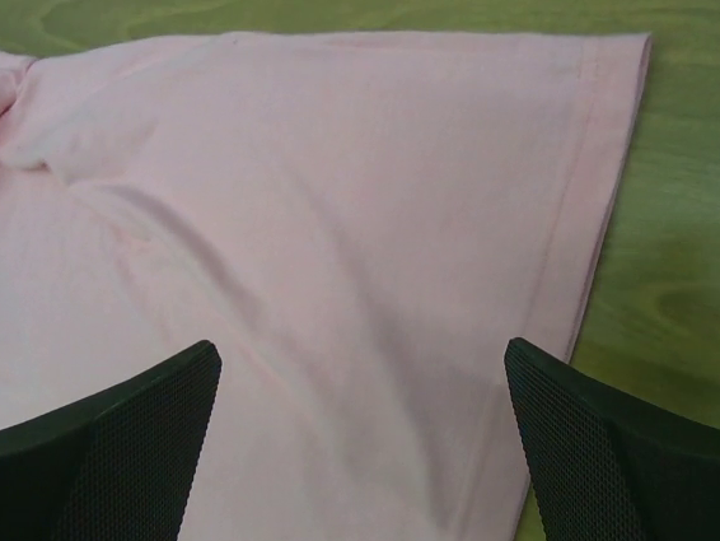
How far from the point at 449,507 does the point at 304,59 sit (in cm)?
21.8

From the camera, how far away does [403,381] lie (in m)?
0.218

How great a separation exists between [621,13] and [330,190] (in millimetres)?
137

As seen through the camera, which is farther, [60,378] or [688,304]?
[60,378]

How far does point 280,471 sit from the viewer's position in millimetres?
255

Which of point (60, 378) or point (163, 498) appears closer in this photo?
point (163, 498)

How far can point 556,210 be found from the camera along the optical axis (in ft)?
0.612

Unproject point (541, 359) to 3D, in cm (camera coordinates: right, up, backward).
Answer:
(4.5, -2.2, -12.2)

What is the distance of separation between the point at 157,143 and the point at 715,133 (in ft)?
0.931

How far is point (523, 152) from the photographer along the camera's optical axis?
0.194 meters

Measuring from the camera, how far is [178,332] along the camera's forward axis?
29.7 centimetres

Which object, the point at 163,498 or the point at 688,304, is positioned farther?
the point at 688,304

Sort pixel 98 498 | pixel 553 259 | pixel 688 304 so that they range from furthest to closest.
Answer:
1. pixel 553 259
2. pixel 688 304
3. pixel 98 498

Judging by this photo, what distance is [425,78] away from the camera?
21.7 centimetres

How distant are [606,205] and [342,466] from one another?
0.161 m

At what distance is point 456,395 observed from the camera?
205 mm

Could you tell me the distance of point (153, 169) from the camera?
31.0 cm

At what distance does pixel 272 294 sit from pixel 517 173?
13.3cm

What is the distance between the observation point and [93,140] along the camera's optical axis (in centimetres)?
33.9

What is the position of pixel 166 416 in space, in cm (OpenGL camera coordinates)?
(-4.4, -3.3, -11.4)

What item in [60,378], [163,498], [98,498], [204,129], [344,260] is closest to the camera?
[98,498]

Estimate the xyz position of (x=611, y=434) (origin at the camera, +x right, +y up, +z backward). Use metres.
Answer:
(0.041, -0.027, -0.080)

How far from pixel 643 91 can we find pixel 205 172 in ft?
0.715
